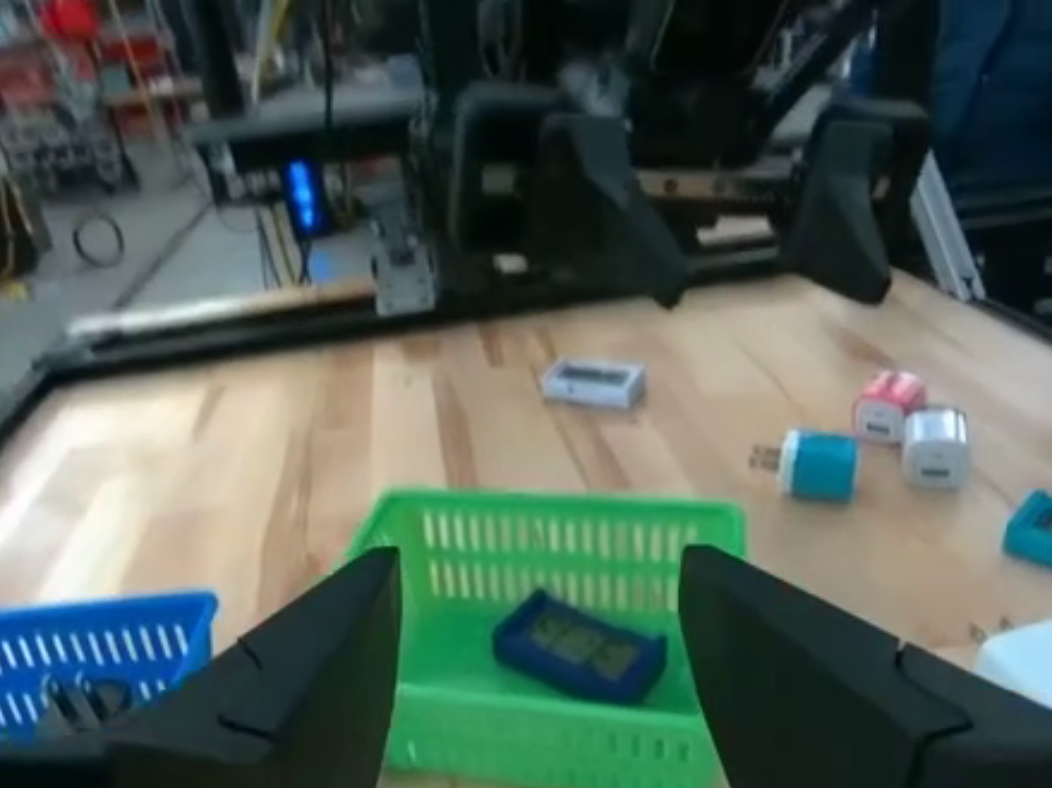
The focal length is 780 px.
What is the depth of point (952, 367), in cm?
49.3
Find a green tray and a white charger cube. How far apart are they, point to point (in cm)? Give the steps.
Green tray: at (485, 726), depth ~ 24.6 cm
White charger cube: at (1046, 659), depth ~ 25.6 cm
Difference across the image ~ 18.8 cm
Depth difference = 25.6 - 24.6 = 1.0 cm
Total distance = sqrt(difference across the image**2 + depth difference**2) = sqrt(18.8**2 + 1.0**2) = 18.8 cm
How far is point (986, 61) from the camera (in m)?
1.13
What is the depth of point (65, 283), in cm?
374.4
